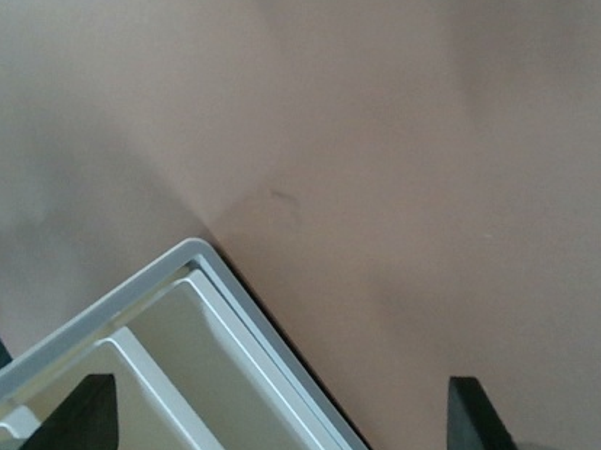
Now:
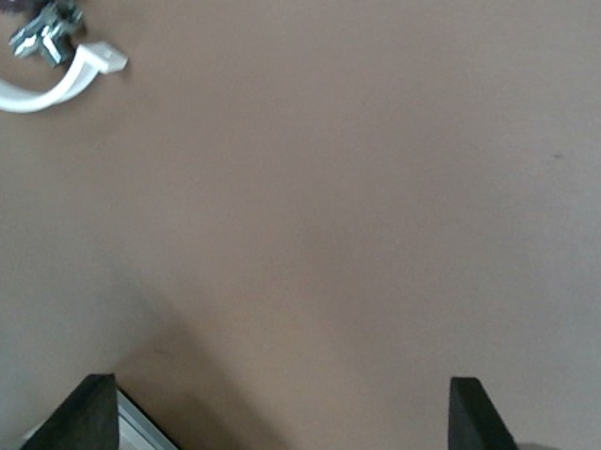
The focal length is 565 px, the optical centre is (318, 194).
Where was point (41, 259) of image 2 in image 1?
[125, 44]
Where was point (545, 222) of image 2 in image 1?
out of view
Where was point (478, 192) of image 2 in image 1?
out of view
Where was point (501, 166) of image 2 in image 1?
out of view
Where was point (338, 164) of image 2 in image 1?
out of view
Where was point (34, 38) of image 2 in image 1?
out of view
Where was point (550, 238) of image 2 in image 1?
out of view
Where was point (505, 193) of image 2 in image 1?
out of view
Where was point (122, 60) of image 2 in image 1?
out of view
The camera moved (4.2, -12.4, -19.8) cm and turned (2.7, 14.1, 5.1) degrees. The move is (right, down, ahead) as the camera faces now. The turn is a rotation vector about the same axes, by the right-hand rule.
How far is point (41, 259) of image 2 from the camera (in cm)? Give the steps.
Match in image 1: (125, 44)
Lens distortion: small
Without the rotation = (125, 44) rotated by (-2.7, -14.1, -5.1) degrees = (-58, 81)
Disparity in y = 81 - 259 = -178 px
Pixels from centre = 81 - 194 = -113 px
Depth = (focal length * move down - pixels from centre * move ahead) / disparity = (565 * (-12.4) - (-113) * (-19.8)) / (-178) = (-7006 - 2237.4) / (-178) = -9243.4 / (-178) = 51.9 cm
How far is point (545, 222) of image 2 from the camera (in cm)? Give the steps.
Match in image 1: out of view, so can't triangulate
Depth ≈ 37.1 cm
